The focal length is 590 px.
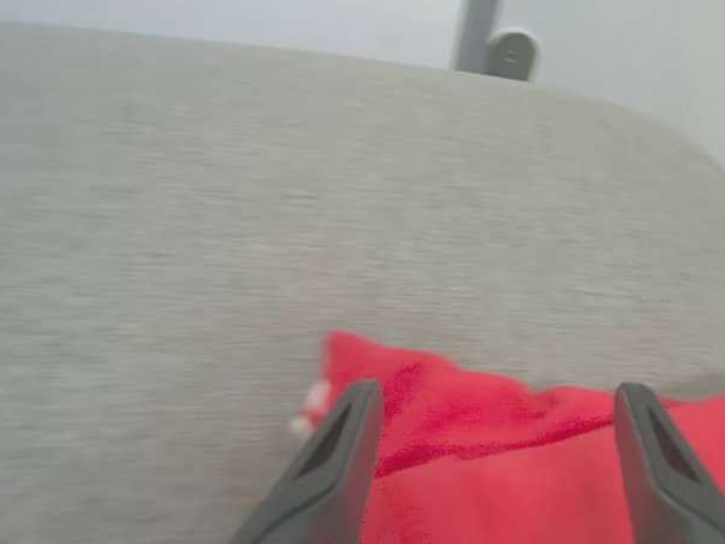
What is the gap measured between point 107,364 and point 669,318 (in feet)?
0.666

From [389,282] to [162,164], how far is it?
0.100 m

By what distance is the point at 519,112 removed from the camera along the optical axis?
0.997ft

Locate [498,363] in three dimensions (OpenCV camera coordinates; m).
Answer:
(0.047, 0.033, 0.201)

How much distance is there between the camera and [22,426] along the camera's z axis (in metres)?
0.177

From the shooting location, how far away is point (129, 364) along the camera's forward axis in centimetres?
19.1

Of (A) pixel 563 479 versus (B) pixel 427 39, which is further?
(B) pixel 427 39

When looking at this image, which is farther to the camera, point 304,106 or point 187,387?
point 304,106

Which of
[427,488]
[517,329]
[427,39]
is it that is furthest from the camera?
[427,39]

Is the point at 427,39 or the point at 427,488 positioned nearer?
the point at 427,488

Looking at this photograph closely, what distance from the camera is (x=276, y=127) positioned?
26.9 cm

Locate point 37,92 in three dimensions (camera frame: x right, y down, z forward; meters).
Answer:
(-0.130, -0.073, 0.268)

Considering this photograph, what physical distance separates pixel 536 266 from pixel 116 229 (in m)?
0.156

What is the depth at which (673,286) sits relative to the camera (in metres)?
0.235

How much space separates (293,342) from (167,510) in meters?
0.061

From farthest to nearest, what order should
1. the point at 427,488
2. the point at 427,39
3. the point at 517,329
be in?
1. the point at 427,39
2. the point at 517,329
3. the point at 427,488

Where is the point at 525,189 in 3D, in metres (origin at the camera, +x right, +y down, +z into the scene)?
(0.075, -0.038, 0.263)

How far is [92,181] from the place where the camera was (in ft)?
0.777

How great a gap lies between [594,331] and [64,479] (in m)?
0.175

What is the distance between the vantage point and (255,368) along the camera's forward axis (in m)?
0.193

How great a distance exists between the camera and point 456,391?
0.576 feet

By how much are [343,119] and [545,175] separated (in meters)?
0.098

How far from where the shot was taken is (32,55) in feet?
0.934
